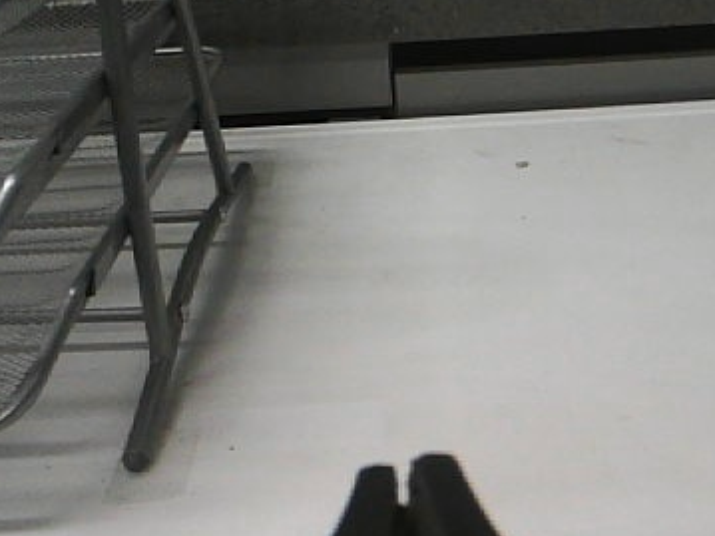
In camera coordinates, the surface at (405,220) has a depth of 22 inches.
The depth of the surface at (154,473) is 15 inches.
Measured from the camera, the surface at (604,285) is 19 inches away.
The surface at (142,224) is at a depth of 17 inches.
